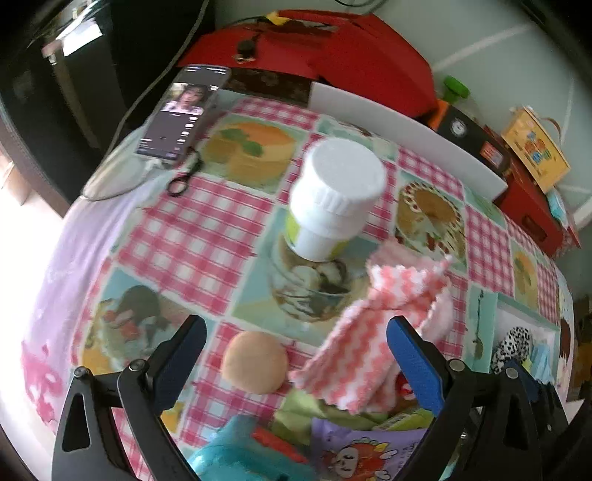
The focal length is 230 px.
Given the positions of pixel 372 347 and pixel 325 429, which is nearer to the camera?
pixel 325 429

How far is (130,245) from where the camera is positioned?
180mm

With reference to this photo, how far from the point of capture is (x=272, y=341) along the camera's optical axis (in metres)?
0.163

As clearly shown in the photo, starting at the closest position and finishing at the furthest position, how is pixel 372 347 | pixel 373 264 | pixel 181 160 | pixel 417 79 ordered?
pixel 372 347
pixel 373 264
pixel 181 160
pixel 417 79

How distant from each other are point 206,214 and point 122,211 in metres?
0.105

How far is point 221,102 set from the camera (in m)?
0.282

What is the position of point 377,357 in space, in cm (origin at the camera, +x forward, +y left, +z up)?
(15.0, -6.1, -7.7)

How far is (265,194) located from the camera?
0.227 meters

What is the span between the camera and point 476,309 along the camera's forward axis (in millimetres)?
205

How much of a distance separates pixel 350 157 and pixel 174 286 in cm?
17.1

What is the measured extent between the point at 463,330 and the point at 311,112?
0.352m

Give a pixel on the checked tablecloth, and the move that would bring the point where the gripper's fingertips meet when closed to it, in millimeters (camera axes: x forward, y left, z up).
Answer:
(207, 237), offset (70, 81, 51)

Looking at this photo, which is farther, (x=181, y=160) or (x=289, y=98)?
(x=289, y=98)

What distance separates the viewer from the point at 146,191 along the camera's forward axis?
0.691 ft

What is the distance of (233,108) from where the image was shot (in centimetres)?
27.8

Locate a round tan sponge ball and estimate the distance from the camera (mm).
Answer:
(255, 362), 151 mm

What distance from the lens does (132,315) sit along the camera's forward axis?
0.157 metres

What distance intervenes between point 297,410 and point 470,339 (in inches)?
8.05

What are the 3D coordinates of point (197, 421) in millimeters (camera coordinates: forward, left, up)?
(138, 81, -138)
